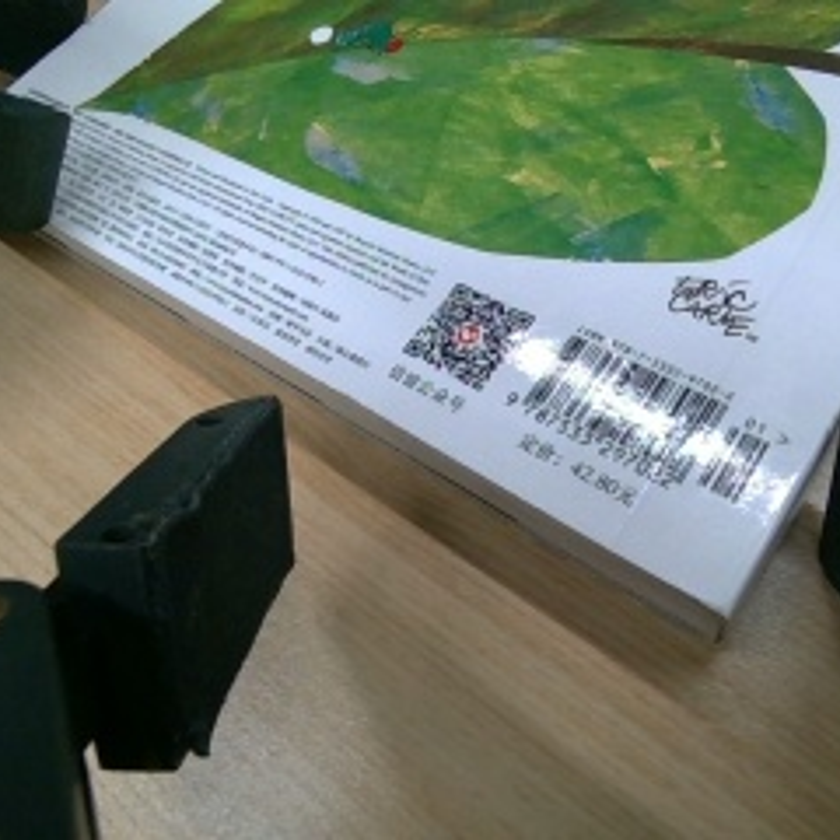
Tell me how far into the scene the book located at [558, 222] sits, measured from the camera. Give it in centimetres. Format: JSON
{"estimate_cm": 10.7}
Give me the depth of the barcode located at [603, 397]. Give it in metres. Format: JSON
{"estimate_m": 0.093}
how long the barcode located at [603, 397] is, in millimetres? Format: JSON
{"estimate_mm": 19}
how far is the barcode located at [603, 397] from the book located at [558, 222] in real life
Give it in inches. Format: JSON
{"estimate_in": 1.1}
